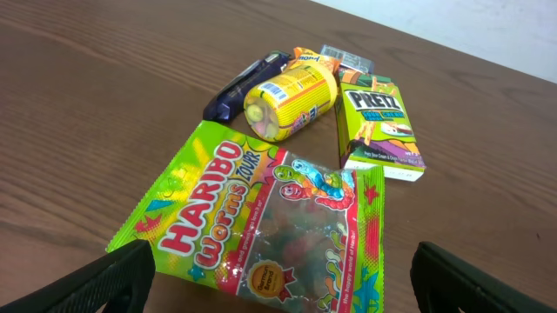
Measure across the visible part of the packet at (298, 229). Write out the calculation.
Real span: about 18.4 cm
Opposite edges: (149, 189), (382, 252)
Span in the image = sqrt((382 - 149)^2 + (252 - 189)^2) = 241 px
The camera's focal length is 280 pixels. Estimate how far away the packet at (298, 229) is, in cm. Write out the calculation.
Distance = focal length * real span / span in the image = 280 * 18.4 / 241 = 21.4 cm
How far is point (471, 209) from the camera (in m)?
0.287
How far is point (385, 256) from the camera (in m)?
0.234
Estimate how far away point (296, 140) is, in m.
0.297
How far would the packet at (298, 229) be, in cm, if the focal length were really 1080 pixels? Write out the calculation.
Distance = focal length * real span / span in the image = 1080 * 18.4 / 241 = 82.5 cm
